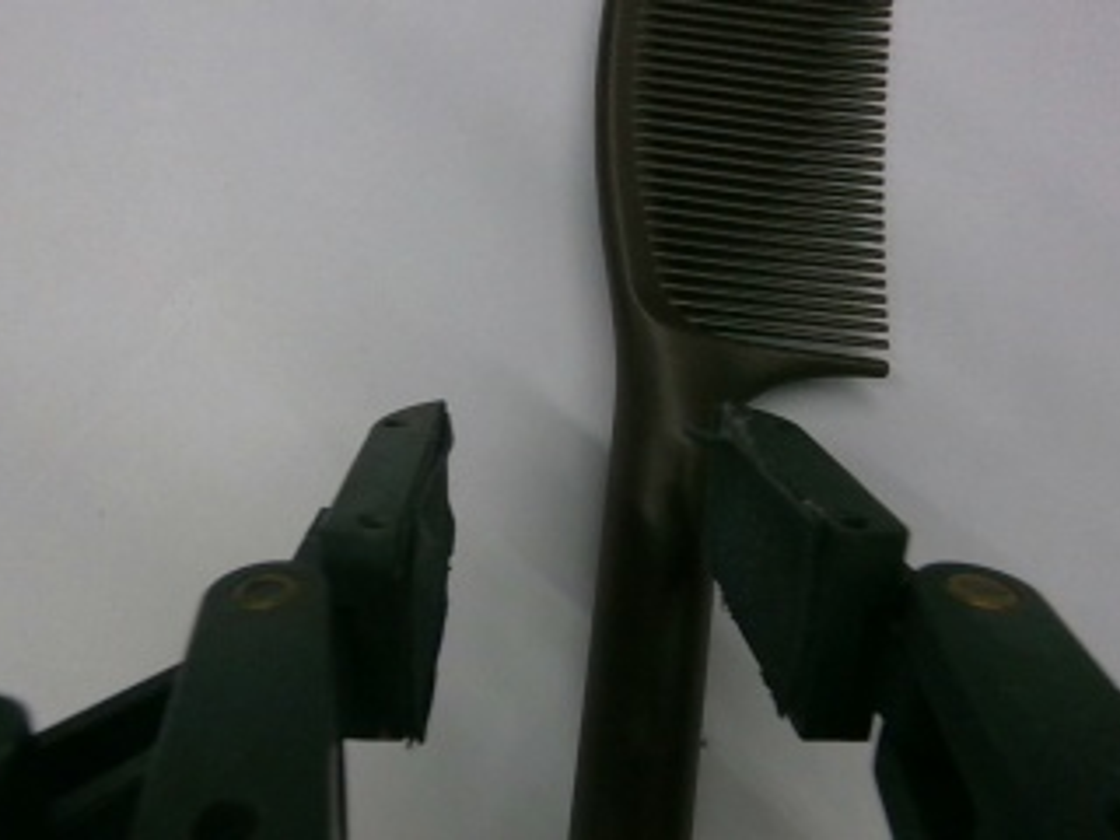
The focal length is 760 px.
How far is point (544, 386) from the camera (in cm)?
13.5
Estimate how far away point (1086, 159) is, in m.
0.132
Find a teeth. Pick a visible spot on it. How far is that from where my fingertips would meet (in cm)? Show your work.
Where the fingertips would meet: pixel (577, 463), depth ≈ 11.2 cm
Teeth: pixel (757, 92), depth ≈ 13.1 cm
Forward = object depth - fingertip depth = 13.1 - 11.2 = 1.9 cm
Right of the fingertips ≈ 3.3 cm
Down from the fingertips ≈ -6.3 cm
Total distance = sqrt(forward^2 + right^2 + down^2) = sqrt(1.9^2 + 3.3^2 + (-6.3)^2) = 7.4 cm
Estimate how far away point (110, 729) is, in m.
0.061
